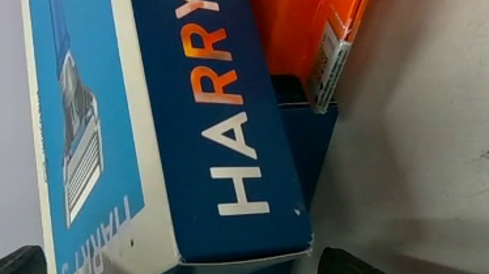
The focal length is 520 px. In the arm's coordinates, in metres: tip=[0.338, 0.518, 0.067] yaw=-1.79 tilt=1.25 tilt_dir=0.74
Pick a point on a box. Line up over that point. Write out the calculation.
Box: at (173, 196)
Spot straight below the gripper: (172, 252)
Gap right in the image ~ 0.037 m
Gap up in the image ~ 0.030 m
Image right, in the arm's axes = (cos(yaw), sin(yaw)) = (cos(-1.79), sin(-1.79)) = (-0.217, -0.976)
Image up, in the arm's axes = (-sin(yaw), cos(yaw)) = (0.976, -0.217)
Move = gap right * image right + gap up * image up = 0.037 * (-0.217, -0.976) + 0.030 * (0.976, -0.217) = (0.021, -0.043) m
Goal = tip + move = (0.338, 0.518) + (0.021, -0.043) = (0.359, 0.475) m
Distance to move = sqrt(0.021**2 + (-0.043)**2) = 0.048 m
Lined up before the move (within 0.02 m)? 0.048 >= 0.02, so no
